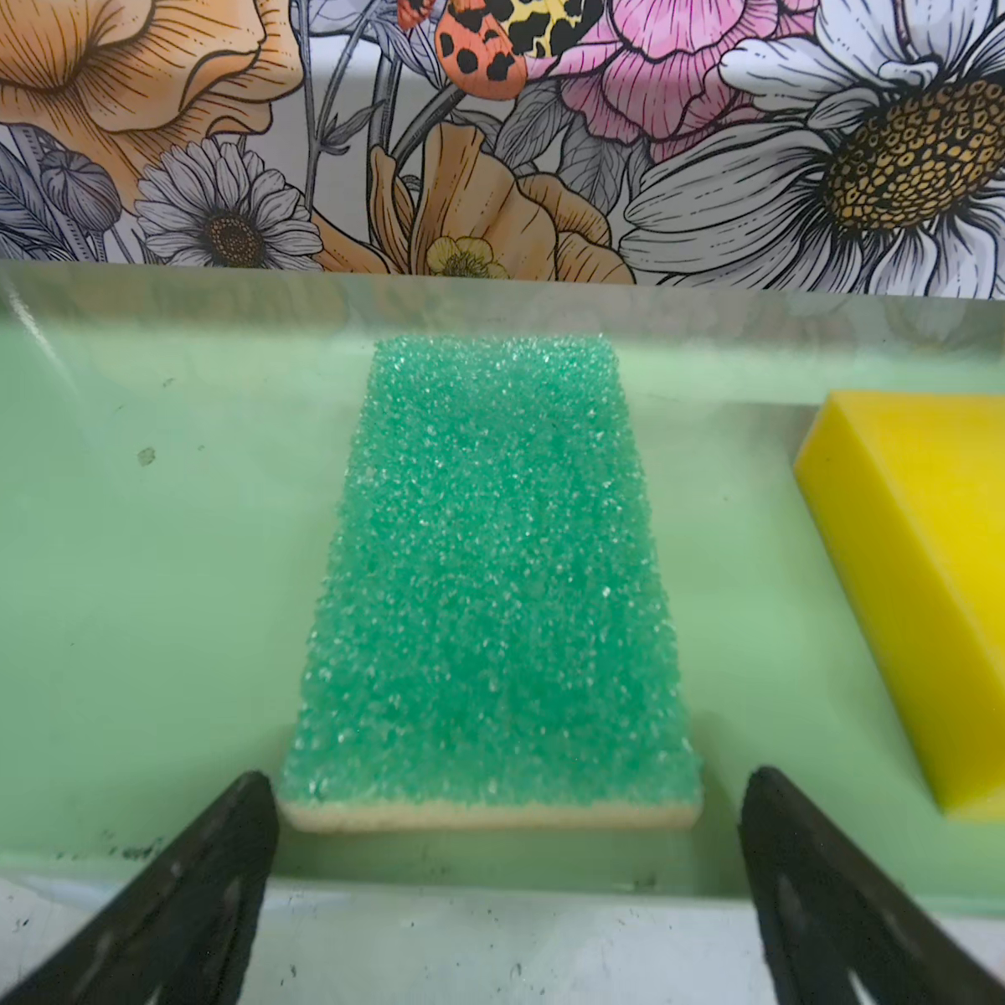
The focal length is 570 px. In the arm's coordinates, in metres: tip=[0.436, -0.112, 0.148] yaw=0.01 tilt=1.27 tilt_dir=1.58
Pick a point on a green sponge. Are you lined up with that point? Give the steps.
Green sponge: at (490, 678)
Where the gripper would land if it went straight down: (506, 811)
Gap right in the picture ≈ -0.004 m
Gap up in the picture ≈ 0.016 m
Picture right, in the arm's axes = (cos(yaw), sin(yaw)) = (cos(0.01), sin(0.01)) = (1.000, 0.010)
Picture up, in the arm's axes = (-sin(yaw), cos(yaw)) = (-0.010, 1.000)
Move = gap right · picture right + gap up · picture up = -0.004 · (1.000, 0.010) + 0.016 · (-0.010, 1.000) = (-0.004, 0.016) m
Target = tip + move = (0.436, -0.112) + (-0.004, 0.016) = (0.432, -0.096) m
Distance to move = √((-0.004)² + 0.016²) = 0.016 m
Lined up (within 0.02 m)? 0.016 < 0.02, so yes
